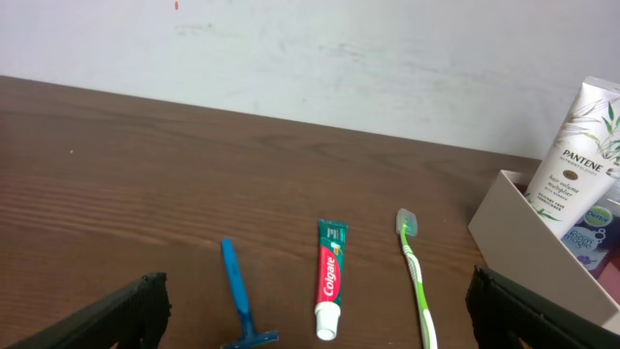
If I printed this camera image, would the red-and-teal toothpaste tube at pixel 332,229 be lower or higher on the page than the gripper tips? In the camera image, the red-and-teal toothpaste tube at pixel 332,229 appears higher than the gripper tips.
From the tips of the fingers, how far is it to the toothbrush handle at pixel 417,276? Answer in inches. That's about 10 inches.
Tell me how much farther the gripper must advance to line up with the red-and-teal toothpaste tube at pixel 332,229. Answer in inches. Looks like 9 inches.
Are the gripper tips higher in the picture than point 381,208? No.
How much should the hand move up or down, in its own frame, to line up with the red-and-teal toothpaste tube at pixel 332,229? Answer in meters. Go 0.14 meters down.
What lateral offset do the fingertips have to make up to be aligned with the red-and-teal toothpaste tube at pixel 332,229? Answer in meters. 0.02 meters to the right, roughly.
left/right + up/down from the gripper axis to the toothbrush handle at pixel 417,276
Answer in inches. It's 4 inches to the right and 6 inches down.
